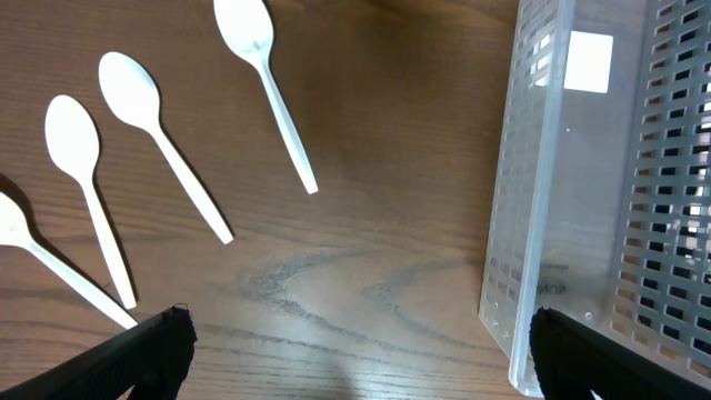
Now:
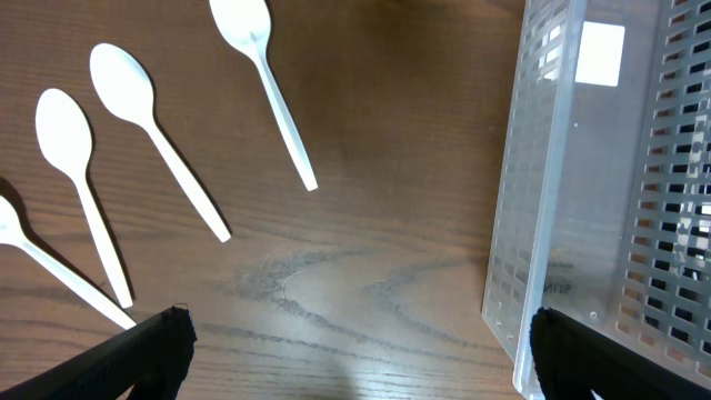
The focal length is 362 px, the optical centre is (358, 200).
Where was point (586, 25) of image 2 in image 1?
[573, 33]
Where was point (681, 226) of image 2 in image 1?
[670, 226]
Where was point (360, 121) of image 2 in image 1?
[359, 126]
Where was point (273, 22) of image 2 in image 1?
[276, 32]
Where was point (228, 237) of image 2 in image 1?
[230, 239]
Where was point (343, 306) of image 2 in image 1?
[343, 307]
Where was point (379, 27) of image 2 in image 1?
[377, 36]
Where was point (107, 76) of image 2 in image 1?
[115, 83]
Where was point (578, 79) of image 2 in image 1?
[567, 85]
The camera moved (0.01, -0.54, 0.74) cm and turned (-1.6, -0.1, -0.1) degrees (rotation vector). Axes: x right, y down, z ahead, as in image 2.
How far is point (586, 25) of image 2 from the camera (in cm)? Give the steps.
Same point in image 1: (573, 33)
Lens distortion: small
Corrected for the turn = (573, 33) rotated by (1.6, 0.1, 0.1) degrees = (577, 21)
Disparity in x = 577 - 586 = -9 px, too small to triangulate
Depth by eye: about 26.8 cm
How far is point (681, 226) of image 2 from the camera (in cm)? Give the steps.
Same point in image 1: (670, 226)
Lens distortion: small
Corrected for the turn = (670, 226) rotated by (1.6, 0.1, 0.1) degrees = (671, 216)
Disparity in x = 671 - 681 = -10 px
Pixels from centre = 671 - 358 = 313 px
Depth = (focal length * move right - pixels from centre * move ahead) / disparity = (362 * 0.01 - 313 * 0.74) / (-10) = (3.62 - 231.62) / (-10) = -228 / (-10) = 22.8 cm
